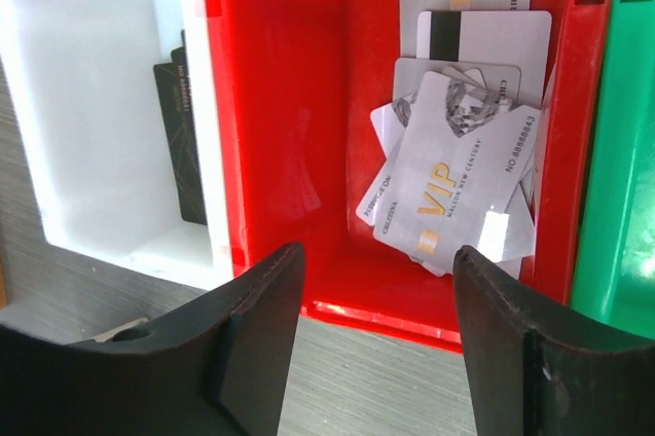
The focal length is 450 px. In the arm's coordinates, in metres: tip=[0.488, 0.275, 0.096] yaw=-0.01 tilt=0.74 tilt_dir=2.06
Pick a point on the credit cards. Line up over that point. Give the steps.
Credit cards: pixel (458, 168)
Going straight down, the gripper lands at: (432, 207)
Gap right in the image ~ 0.011 m
Gap up in the image ~ 0.019 m
Image right, in the arm's axes = (cos(yaw), sin(yaw)) = (cos(-0.01), sin(-0.01)) = (1.000, -0.010)
Image up, in the arm's axes = (-sin(yaw), cos(yaw)) = (0.010, 1.000)
Move = gap right * image right + gap up * image up = 0.011 * (1.000, -0.010) + 0.019 * (0.010, 1.000) = (0.011, 0.019) m
New position = tip + move = (0.488, 0.275) + (0.011, 0.019) = (0.499, 0.294) m
Distance to move = sqrt(0.011**2 + 0.019**2) = 0.022 m
Lined up already (within 0.02 m)? 0.022 >= 0.02, so no
